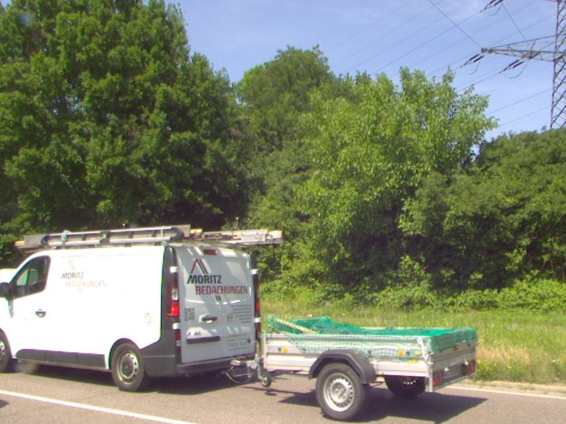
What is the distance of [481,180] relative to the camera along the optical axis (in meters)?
19.7

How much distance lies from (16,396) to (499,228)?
13793 mm

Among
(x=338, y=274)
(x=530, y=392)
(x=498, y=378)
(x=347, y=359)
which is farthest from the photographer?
(x=338, y=274)

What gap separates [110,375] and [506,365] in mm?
6075

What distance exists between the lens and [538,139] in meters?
19.7

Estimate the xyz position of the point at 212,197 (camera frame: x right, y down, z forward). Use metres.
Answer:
(-3.07, -0.57, 28.10)

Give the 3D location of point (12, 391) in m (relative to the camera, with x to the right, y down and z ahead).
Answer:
(-3.54, 2.28, 8.30)

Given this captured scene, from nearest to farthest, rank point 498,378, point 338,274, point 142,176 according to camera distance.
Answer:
point 498,378 < point 338,274 < point 142,176

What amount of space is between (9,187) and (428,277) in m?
19.2

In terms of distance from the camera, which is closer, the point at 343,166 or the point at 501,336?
the point at 501,336

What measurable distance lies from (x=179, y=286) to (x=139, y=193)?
22068 millimetres

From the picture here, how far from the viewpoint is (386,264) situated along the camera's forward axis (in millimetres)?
20365

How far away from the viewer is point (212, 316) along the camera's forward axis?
333 inches

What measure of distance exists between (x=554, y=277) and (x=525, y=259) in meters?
1.01

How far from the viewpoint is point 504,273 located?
720 inches

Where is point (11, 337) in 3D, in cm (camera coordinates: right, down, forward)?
(-420, 191, 992)

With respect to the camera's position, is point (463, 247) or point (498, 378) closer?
point (498, 378)

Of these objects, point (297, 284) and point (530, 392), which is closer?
point (530, 392)

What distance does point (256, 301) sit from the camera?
30.4ft

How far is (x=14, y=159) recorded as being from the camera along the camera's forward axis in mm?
28050

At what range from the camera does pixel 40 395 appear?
8086 mm

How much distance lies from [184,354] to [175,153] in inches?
717

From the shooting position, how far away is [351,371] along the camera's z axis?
6249mm
